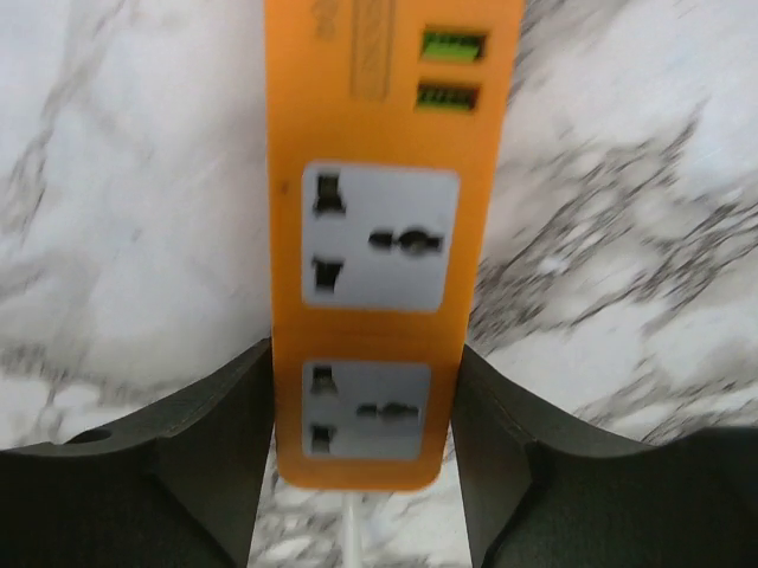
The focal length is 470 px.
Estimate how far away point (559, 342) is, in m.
0.157
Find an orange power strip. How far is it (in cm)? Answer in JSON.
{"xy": [387, 89], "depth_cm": 8.7}
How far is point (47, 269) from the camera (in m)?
0.137
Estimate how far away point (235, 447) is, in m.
0.104
